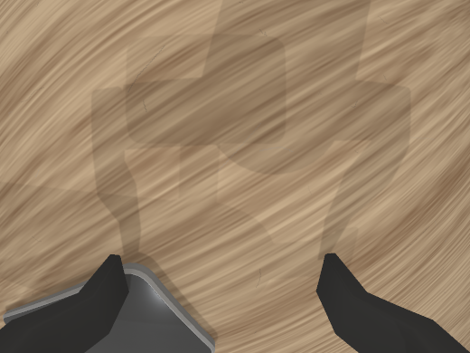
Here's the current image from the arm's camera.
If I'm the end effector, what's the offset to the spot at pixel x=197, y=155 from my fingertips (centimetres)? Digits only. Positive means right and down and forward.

[-1.1, -4.9, +1.3]

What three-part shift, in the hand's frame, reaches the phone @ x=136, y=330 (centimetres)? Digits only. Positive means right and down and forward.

[-4.4, +4.1, +0.0]

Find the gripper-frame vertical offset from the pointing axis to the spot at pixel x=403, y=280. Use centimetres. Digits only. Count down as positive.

+2.8

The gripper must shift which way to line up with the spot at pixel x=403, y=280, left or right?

right

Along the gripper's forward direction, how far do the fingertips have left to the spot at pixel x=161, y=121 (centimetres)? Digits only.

1.3

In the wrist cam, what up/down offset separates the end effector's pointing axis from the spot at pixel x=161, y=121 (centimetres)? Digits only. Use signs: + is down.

-6.3

